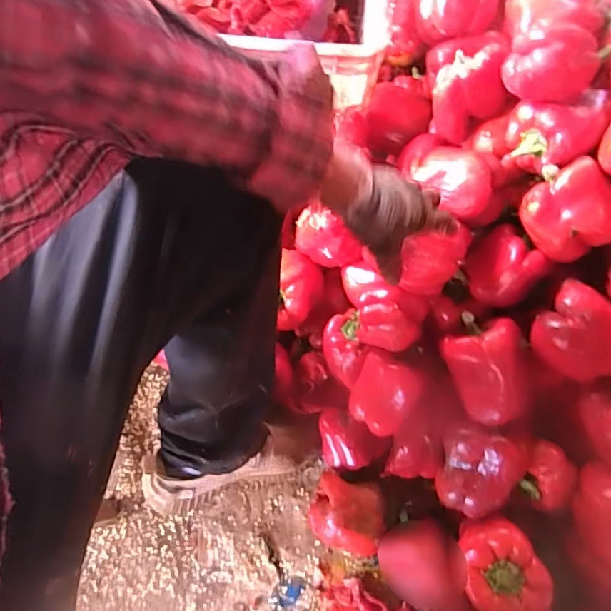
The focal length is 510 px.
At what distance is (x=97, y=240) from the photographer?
0.387 meters

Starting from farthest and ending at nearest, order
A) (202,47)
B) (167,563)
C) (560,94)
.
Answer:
(167,563), (560,94), (202,47)

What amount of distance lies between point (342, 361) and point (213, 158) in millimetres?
380

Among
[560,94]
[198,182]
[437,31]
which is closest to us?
[198,182]

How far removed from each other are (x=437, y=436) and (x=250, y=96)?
1.423ft

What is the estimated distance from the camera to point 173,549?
699 mm

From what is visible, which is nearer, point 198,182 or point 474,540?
point 198,182

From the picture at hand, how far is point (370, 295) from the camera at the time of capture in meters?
0.611

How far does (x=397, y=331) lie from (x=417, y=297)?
49mm

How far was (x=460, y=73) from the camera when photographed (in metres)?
0.577

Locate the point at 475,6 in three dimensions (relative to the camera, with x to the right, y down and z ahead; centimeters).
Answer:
(20.3, -35.8, 60.5)

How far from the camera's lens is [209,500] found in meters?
0.709

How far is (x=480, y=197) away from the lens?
22.08 inches

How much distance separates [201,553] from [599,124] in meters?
0.715

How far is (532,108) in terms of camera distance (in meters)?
0.554

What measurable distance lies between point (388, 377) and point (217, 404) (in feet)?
0.685

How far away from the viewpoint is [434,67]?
0.653m

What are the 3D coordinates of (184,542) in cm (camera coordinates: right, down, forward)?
(-16.7, 32.7, 70.0)

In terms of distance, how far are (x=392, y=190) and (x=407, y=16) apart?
35.2 cm

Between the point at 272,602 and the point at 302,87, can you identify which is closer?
the point at 302,87

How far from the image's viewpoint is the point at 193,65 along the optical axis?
0.976 feet

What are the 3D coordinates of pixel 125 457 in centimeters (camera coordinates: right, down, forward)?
(-26.2, 22.1, 73.6)

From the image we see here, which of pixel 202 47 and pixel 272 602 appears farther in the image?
pixel 272 602
